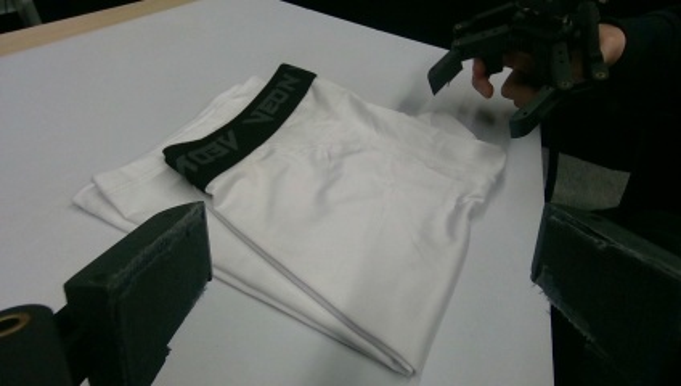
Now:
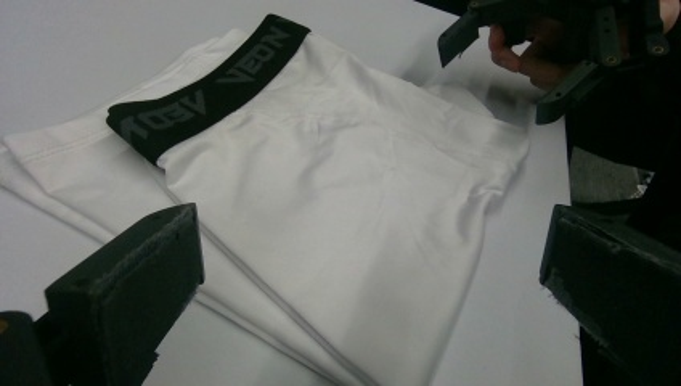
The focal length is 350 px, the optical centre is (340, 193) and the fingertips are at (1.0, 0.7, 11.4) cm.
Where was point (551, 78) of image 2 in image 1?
[526, 99]
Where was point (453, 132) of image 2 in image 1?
[441, 152]
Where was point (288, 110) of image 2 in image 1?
[302, 142]
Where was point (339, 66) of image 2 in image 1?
[342, 103]
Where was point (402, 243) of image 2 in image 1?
[401, 244]
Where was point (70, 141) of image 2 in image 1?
[137, 176]
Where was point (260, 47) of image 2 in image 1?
[276, 91]
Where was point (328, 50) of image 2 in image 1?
[332, 90]
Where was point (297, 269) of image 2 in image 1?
[320, 266]
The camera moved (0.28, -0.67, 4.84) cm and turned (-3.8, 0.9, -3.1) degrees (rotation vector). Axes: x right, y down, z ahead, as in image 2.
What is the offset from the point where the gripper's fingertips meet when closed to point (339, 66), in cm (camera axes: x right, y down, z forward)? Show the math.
In image 1: (342, 103)
Lens distortion: small
With the camera's turn undone = (342, 103) rotated by (3.8, -0.9, 3.1) degrees = (342, 78)
Shift in y = 78 - 66 = 12 px
Pixels from centre = 78 - 193 = -115 px
Depth = (focal length * move down - pixels from centre * move ahead) / shift = (350 * (-0.67) - (-115) * 4.84) / 12 = (-234.5 - (-556.6)) / 12 = 322.1 / 12 = 26.8 cm
Right of the camera = (x - centre x) * depth / focal length = (339 - 340) * 26.8 / 350 = -0.1 cm
Down from the camera = (y - centre y) * depth / focal length = (66 - 193) * 26.8 / 350 = -9.7 cm
Offset = (right, down, depth) - fingertips = (-0.1, -9.7, 26.8) - (1.0, 0.7, 11.4) = (-1.1, -10.4, 15.4) cm
Between the fingers? no
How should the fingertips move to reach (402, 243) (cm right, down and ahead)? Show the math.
In image 1: (401, 244)
Lens distortion: small
With the camera's turn undone = (401, 244) rotated by (3.8, -0.9, 3.1) degrees = (393, 223)
Shift in y = 223 - 243 = -20 px
Pixels from centre = 223 - 193 = 30 px
Depth = (focal length * move down - pixels from centre * move ahead) / shift = (350 * (-0.67) - 30 * 4.84) / (-20) = (-234.5 - 145.2) / (-20) = -379.7 / (-20) = 19.0 cm
Right of the camera = (x - centre x) * depth / focal length = (402 - 340) * 19.0 / 350 = 3.4 cm
Down from the camera = (y - centre y) * depth / focal length = (243 - 193) * 19.0 / 350 = 2.7 cm
Offset = (right, down, depth) - fingertips = (3.4, 2.7, 19.0) - (1.0, 0.7, 11.4) = (2.4, 2.0, 7.6) cm
Between the fingers? no
